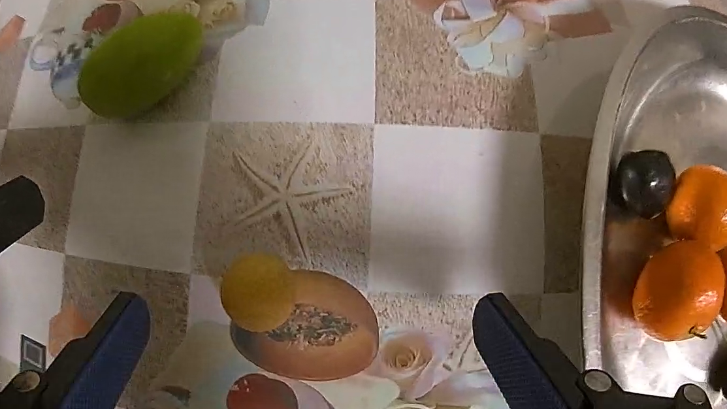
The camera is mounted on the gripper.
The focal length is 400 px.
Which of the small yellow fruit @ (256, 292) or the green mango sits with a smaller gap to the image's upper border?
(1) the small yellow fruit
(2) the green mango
2
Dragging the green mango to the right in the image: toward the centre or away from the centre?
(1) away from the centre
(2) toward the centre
2
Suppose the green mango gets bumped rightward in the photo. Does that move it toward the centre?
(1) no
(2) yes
2
